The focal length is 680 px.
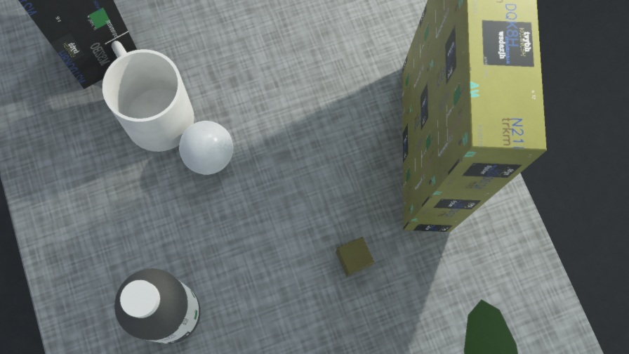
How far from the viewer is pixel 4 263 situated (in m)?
1.38

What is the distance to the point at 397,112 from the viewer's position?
77.5 cm

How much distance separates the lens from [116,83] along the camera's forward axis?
70.1 centimetres

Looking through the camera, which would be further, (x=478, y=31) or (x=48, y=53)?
(x=48, y=53)

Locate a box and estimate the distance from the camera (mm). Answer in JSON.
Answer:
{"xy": [469, 107], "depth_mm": 470}

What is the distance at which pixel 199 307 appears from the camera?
0.70 m

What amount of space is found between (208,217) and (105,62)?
0.677 ft

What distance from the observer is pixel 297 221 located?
2.417ft

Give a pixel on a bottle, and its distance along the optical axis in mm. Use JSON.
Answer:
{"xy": [156, 307], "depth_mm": 566}

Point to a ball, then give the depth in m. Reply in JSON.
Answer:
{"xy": [206, 147], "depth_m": 0.697}

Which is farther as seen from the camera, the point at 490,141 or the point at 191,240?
the point at 191,240

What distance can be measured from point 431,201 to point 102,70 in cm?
39.9

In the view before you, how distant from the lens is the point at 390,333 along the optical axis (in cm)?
70.7

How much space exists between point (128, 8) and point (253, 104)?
193mm

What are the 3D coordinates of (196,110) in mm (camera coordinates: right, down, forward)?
(-134, -75, 767)

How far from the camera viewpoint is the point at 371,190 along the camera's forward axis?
0.75m

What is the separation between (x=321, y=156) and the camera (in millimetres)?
758

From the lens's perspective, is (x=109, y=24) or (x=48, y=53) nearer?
(x=109, y=24)

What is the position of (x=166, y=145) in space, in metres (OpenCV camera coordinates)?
(-0.161, -0.035, 0.738)

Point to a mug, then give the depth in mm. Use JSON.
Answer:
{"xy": [147, 96], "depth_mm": 766}

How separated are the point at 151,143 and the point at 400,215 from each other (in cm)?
28.2
